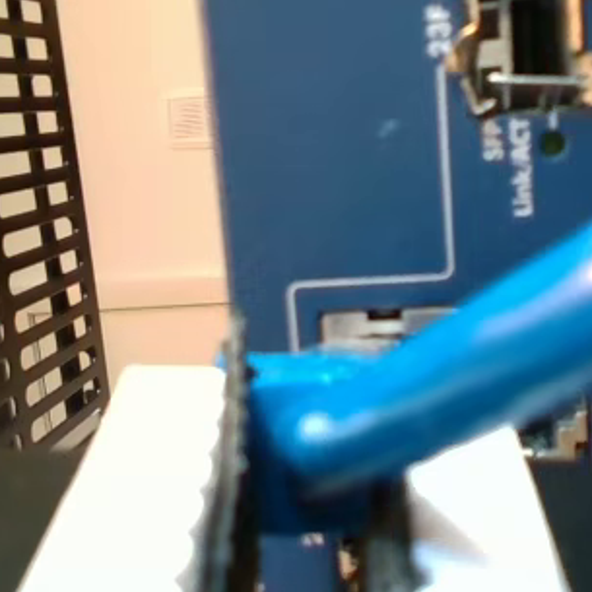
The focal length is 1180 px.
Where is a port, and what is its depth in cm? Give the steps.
Location: (519, 59)
Endpoints: (458, 33), (584, 25)
Apparent span = sqrt((584 - 458)**2 + (33 - 25)**2) = 126 px
True span ~ 1.1 cm
Depth = focal length * true span / apparent span = 1180 * 1.1 / 126 = 10.3 cm
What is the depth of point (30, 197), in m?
0.47
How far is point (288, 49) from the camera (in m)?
0.11
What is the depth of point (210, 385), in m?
0.10
